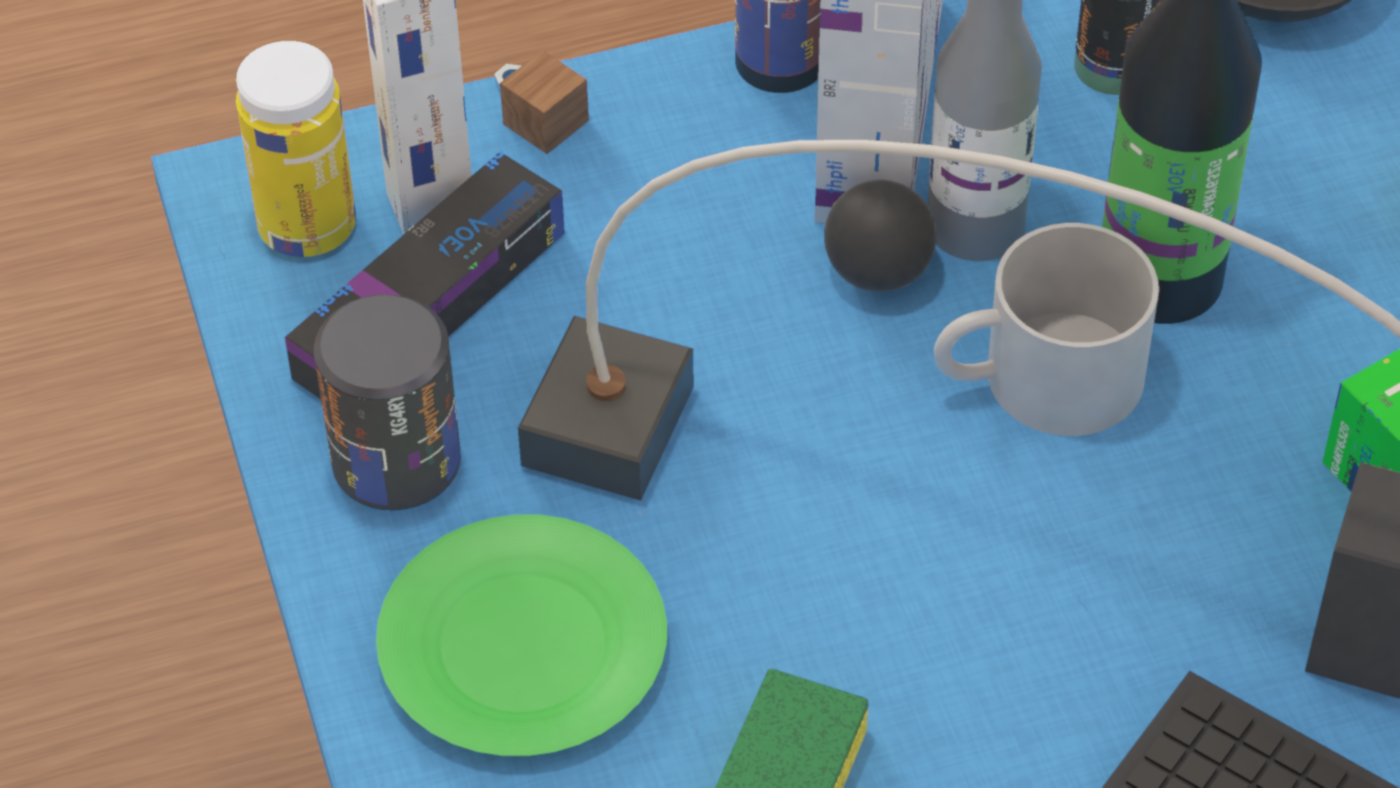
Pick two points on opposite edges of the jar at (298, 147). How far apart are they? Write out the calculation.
Actual span ≈ 5.9 cm
Edges: (245, 157), (345, 140)
Span in the image = √((345 - 245)² + (157 - 140)²) = 101 px
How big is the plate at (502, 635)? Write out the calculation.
Actual span ≈ 15.8 cm
Edges: (376, 635), (666, 635)
Span in the image = 666 - 376 = 290 px
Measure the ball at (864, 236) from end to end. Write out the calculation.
Actual span ≈ 6.5 cm
Edges: (824, 236), (936, 236)
Span in the image = 936 - 824 = 112 px
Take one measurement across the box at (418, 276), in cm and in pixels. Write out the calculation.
Actual span ≈ 6.2 cm
Edges: (392, 245), (461, 325)
Span in the image = √((461 - 392)² + (325 - 245)²) = 106 px
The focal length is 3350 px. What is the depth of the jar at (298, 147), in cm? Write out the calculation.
Depth = focal length · actual span / span in the image = 3350 · 5.9 / 101 = 195.7 cm
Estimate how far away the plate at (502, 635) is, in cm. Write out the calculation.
Depth = focal length · actual span / span in the image = 3350 · 15.8 / 290 = 182.5 cm
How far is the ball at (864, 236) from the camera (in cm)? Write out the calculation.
Depth = focal length · actual span / span in the image = 3350 · 6.5 / 112 = 194.4 cm
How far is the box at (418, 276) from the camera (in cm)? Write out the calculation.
Depth = focal length · actual span / span in the image = 3350 · 6.2 / 106 = 195.9 cm
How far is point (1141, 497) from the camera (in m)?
1.900
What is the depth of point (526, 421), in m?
1.887
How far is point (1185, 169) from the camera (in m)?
1.872
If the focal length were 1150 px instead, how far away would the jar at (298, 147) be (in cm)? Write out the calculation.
Depth = focal length · actual span / span in the image = 1150 · 5.9 / 101 = 67.2 cm
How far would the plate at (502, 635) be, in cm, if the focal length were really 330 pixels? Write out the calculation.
Depth = focal length · actual span / span in the image = 330 · 15.8 / 290 = 18.0 cm
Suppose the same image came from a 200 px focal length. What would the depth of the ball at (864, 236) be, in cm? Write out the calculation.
Depth = focal length · actual span / span in the image = 200 · 6.5 / 112 = 11.6 cm
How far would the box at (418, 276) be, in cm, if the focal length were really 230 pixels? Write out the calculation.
Depth = focal length · actual span / span in the image = 230 · 6.2 / 106 = 13.5 cm
